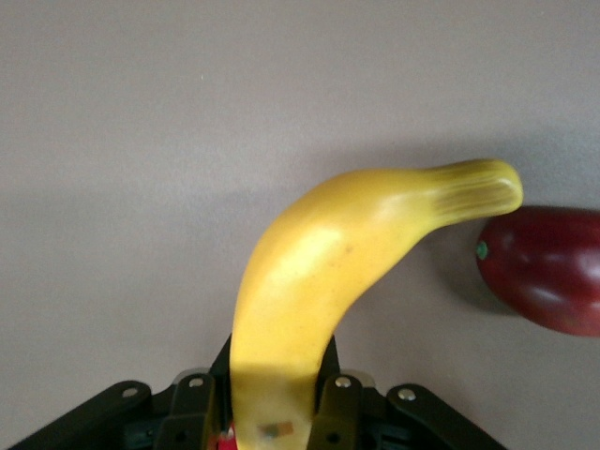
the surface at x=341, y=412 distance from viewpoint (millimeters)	97
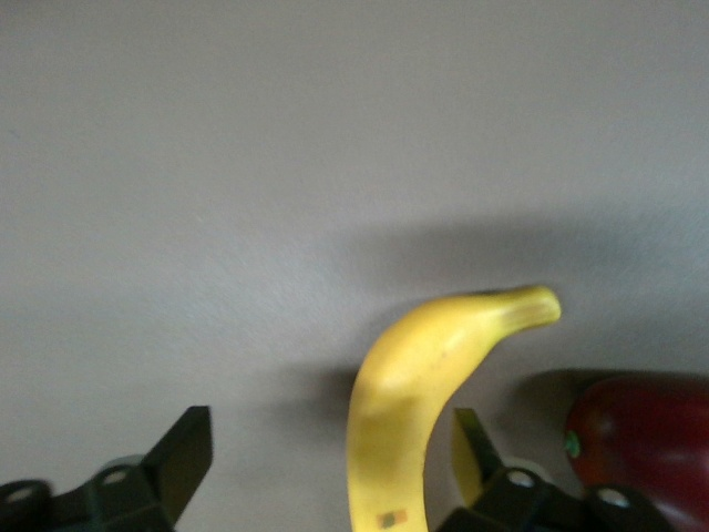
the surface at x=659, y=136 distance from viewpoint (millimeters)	186
